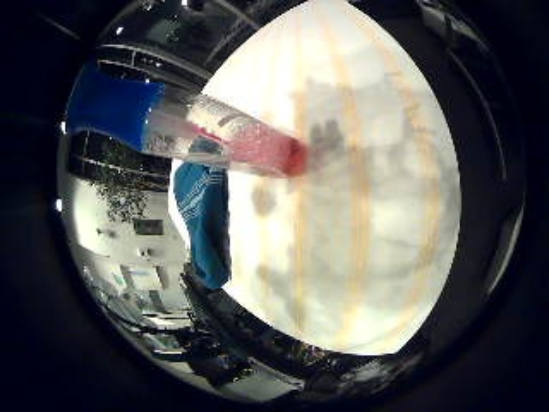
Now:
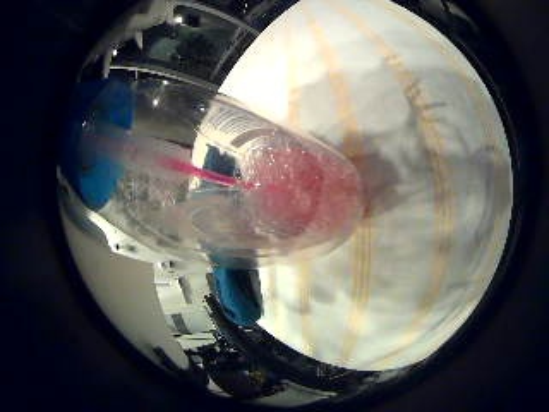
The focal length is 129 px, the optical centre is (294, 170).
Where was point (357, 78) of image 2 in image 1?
[313, 83]
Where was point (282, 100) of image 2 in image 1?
[261, 95]
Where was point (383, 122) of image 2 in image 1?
[320, 115]
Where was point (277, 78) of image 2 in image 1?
[261, 77]
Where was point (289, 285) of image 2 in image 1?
[250, 239]
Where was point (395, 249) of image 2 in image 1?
[320, 200]
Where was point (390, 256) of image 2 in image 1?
[317, 205]
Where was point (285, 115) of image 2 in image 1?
[261, 108]
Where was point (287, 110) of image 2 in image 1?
[263, 104]
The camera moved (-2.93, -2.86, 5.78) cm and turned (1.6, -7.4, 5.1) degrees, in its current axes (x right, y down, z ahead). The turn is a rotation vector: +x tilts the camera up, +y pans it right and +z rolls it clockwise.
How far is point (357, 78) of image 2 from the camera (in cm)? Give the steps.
Same point in image 1: (313, 83)
Lens distortion: too large to triangulate
Depth ≈ 11.1 cm
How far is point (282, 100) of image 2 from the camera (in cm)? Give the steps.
Same point in image 1: (261, 95)
Lens distortion: too large to triangulate
Depth ≈ 19.2 cm
